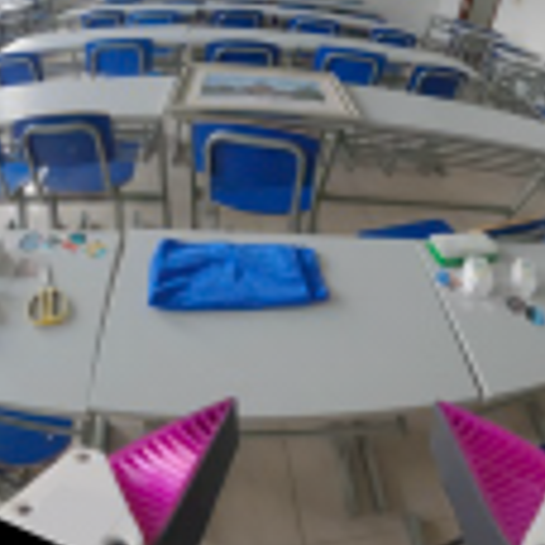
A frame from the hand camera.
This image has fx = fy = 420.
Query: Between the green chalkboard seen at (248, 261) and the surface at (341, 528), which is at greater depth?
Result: Not in this picture
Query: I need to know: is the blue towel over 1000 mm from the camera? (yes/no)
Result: No
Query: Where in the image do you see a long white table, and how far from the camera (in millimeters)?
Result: (332, 346), 657 mm
